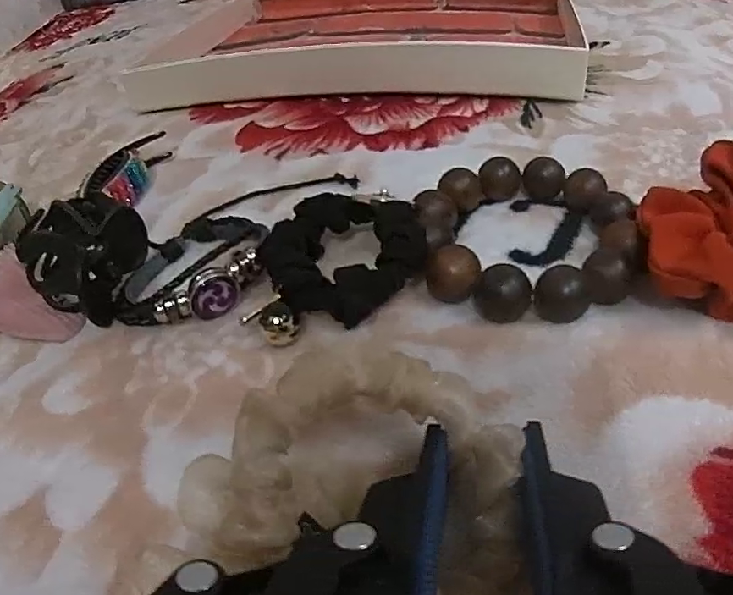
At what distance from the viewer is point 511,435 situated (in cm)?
11.5

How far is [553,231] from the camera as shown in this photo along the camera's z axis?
19.6 cm

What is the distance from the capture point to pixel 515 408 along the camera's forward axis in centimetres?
13.7

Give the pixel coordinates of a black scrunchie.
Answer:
(344, 254)

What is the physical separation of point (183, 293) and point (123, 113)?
28.2 cm

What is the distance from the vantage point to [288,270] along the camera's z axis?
0.174 metres

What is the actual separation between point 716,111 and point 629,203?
0.149 m

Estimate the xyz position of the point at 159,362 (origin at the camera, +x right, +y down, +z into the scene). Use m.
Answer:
(-0.071, 0.021, 0.167)

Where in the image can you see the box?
(360, 85)

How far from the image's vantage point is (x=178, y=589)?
69mm

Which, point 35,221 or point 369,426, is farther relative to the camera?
point 35,221

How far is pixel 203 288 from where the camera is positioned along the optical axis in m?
0.178

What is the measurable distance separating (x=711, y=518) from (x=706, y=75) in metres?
0.328

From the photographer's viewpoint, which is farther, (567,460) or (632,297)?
(632,297)

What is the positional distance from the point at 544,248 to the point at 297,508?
0.132 m

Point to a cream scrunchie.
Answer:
[327, 390]

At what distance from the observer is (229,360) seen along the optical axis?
0.163m

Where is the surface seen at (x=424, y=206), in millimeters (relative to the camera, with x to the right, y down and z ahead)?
(22, -35, 199)

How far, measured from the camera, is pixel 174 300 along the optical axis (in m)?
0.179

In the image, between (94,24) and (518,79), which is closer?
(518,79)

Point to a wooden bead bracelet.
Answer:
(531, 237)
